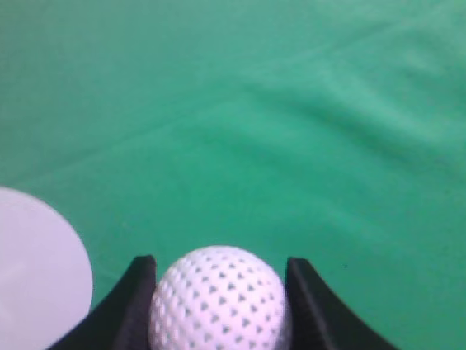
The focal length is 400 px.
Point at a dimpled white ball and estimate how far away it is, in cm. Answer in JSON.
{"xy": [220, 317], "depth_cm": 9.4}
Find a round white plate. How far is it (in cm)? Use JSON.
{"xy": [22, 281], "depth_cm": 23.7}
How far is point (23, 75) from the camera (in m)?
0.233
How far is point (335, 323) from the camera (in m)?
0.084
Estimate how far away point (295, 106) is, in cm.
22.7
